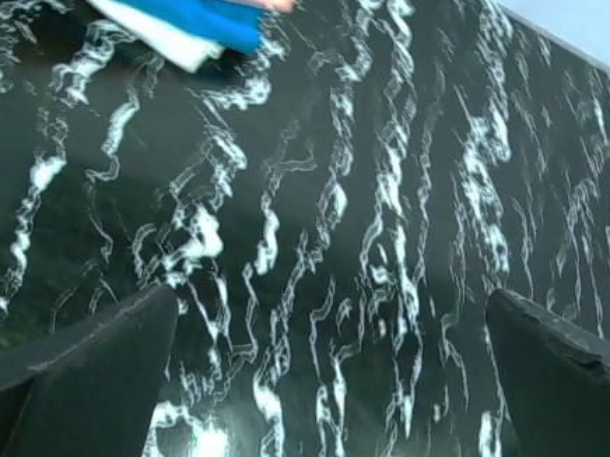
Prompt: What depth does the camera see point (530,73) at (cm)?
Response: Roughly 66.3 cm.

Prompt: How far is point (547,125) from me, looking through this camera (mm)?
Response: About 647 mm from the camera.

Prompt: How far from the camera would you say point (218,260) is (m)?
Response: Close to 0.442 m.

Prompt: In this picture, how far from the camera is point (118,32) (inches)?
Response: The camera is 18.2 in from point (118,32).

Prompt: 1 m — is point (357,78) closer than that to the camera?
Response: yes

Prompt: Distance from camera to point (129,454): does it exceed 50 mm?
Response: yes

